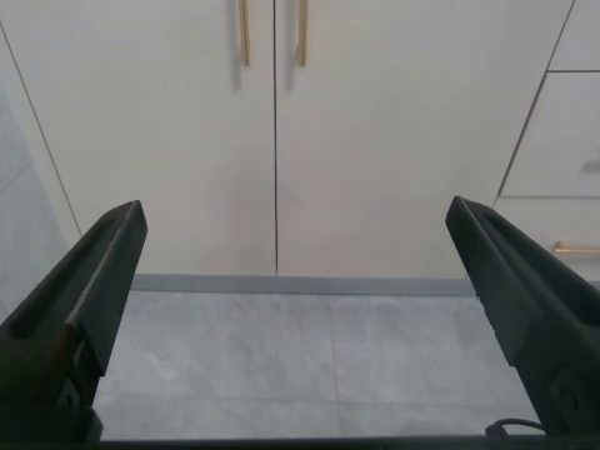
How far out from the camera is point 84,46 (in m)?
0.584

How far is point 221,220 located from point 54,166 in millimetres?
321

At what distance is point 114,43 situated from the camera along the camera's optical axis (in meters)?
0.584

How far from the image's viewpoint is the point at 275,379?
87.1cm

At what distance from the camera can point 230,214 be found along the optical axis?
80.0cm

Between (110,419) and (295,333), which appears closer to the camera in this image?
(110,419)

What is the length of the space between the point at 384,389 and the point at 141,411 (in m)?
0.500

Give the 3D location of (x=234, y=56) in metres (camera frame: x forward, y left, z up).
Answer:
(0.607, 0.099, 0.252)

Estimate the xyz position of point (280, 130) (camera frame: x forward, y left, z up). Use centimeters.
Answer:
(68.9, 3.3, 15.9)

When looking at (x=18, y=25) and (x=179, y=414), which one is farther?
(x=179, y=414)

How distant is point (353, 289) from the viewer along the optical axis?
1038 mm

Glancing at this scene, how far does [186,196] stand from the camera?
768 mm

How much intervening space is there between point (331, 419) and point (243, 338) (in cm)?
26.4

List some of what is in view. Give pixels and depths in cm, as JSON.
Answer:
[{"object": "cabinet doors", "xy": [275, 125], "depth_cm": 68.3}]

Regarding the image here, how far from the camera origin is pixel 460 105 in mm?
676

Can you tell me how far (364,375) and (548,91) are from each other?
626 millimetres

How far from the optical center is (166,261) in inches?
34.48

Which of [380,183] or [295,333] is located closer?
[380,183]
